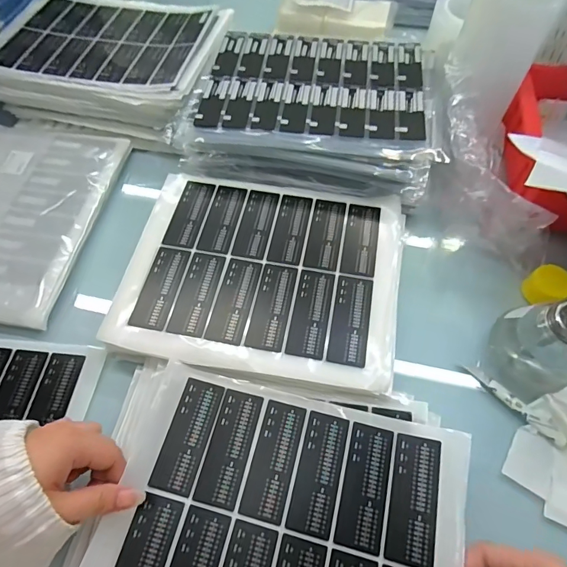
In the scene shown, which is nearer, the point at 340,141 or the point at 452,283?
the point at 340,141

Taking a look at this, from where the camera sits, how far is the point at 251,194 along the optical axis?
47.2 cm

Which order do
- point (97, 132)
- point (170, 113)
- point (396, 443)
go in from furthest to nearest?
point (97, 132) > point (170, 113) > point (396, 443)

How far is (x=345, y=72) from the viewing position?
0.49 metres

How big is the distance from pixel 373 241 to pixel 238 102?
0.23 metres

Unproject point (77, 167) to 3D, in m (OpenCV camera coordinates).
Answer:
(-0.260, -0.146, 0.512)

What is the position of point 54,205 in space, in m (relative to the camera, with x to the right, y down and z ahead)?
(-0.273, -0.093, 0.483)

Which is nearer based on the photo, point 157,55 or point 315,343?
point 315,343

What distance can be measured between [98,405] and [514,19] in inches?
22.67

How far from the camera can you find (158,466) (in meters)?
0.34

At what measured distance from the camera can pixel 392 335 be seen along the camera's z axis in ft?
1.27

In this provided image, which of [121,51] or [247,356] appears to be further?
[121,51]

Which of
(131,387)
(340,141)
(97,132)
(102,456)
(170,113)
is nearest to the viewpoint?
(102,456)

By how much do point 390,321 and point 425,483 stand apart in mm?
142

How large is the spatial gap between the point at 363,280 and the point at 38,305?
337 mm

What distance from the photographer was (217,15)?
1.871 ft

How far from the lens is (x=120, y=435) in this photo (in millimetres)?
362

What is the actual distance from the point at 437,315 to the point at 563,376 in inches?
6.77

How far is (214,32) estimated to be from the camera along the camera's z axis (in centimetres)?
54.8

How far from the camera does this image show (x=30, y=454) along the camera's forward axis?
0.891 ft

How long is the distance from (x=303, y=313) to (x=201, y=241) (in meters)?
0.14

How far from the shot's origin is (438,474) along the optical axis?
0.33 m

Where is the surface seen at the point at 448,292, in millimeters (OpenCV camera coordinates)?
(216, 12, 530)
